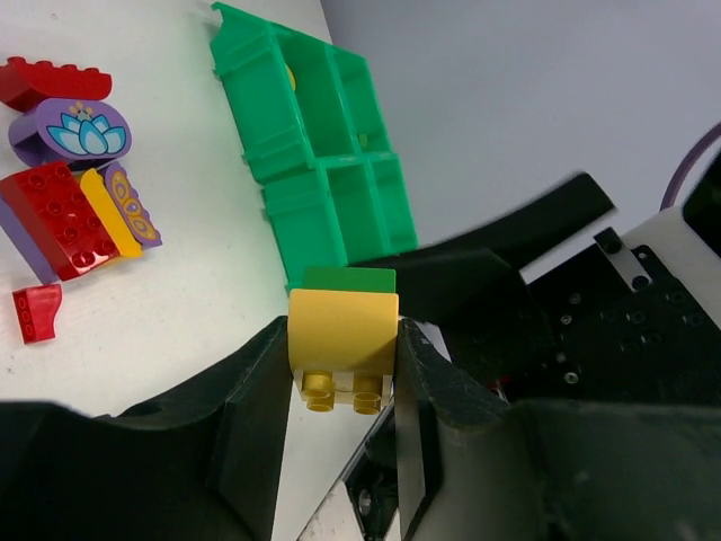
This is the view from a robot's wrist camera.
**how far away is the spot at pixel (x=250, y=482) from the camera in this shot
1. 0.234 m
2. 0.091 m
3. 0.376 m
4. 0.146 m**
2.

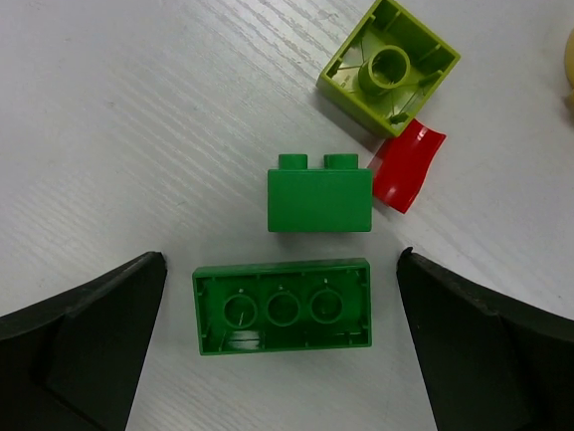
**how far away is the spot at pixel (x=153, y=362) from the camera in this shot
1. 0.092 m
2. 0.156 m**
2.

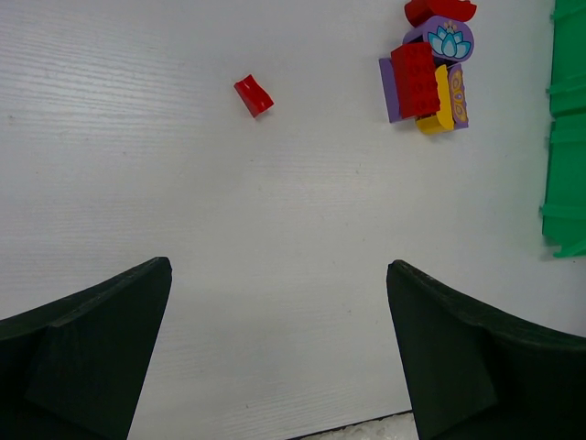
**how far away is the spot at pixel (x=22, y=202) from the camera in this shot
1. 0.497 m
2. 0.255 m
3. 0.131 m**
2.

